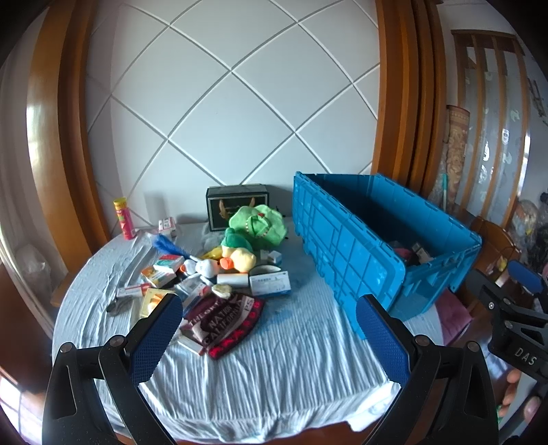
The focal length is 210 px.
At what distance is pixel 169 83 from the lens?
67.2cm

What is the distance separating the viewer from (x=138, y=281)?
2.123 ft

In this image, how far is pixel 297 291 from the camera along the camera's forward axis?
654 mm

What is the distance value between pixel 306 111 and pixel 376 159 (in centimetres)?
43.1

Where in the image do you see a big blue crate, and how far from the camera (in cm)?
(360, 240), 40.2 cm

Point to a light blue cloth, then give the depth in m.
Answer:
(274, 359), 0.451 m

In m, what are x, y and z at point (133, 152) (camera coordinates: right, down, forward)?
(-0.649, -0.385, 0.794)

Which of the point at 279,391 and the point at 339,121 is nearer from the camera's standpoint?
the point at 279,391

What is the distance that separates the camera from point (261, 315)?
57.2 cm

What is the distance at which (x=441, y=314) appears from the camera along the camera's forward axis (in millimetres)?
516

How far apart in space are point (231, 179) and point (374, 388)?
97.8 cm

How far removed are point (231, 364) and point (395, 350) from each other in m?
0.48

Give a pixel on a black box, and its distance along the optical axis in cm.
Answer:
[236, 205], 90.0 cm

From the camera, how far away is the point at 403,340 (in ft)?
0.22

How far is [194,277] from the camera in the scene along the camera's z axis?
0.65m

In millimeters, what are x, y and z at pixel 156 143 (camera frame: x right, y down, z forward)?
(-518, -414, 803)

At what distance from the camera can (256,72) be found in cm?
72.4

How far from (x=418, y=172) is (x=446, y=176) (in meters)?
0.32

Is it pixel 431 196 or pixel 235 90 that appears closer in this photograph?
pixel 235 90

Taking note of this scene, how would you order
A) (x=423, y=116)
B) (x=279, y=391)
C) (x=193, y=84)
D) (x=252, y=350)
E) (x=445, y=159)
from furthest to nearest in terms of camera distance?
1. (x=445, y=159)
2. (x=423, y=116)
3. (x=193, y=84)
4. (x=252, y=350)
5. (x=279, y=391)
